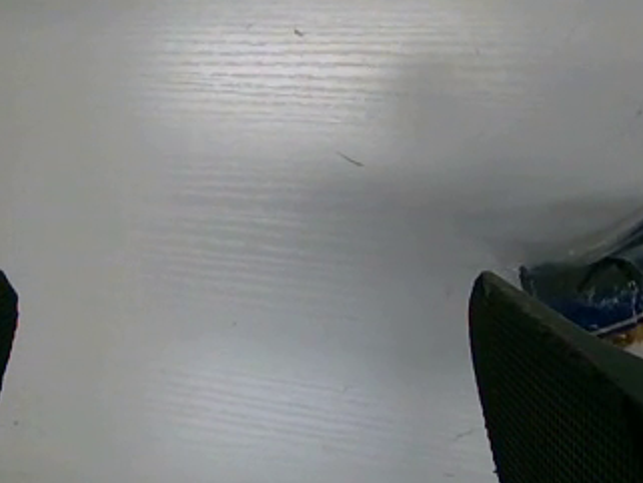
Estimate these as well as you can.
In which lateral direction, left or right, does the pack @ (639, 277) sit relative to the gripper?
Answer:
Going by the photo, right.
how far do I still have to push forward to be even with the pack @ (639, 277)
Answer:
79 millimeters.
